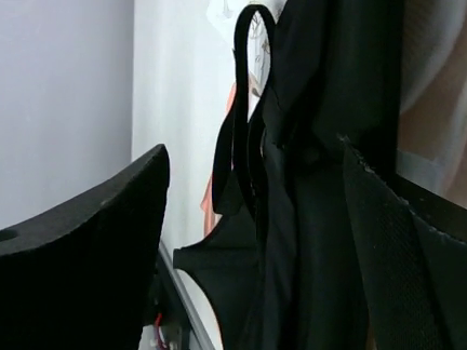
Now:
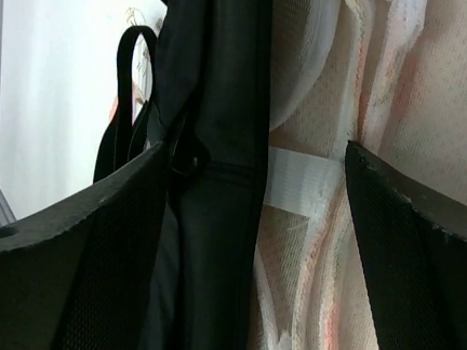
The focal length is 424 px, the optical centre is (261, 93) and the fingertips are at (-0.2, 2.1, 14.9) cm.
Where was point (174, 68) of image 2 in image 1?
[294, 53]
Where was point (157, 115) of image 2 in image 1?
[275, 100]
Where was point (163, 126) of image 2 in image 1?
[282, 111]
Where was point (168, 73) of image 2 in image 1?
[287, 58]
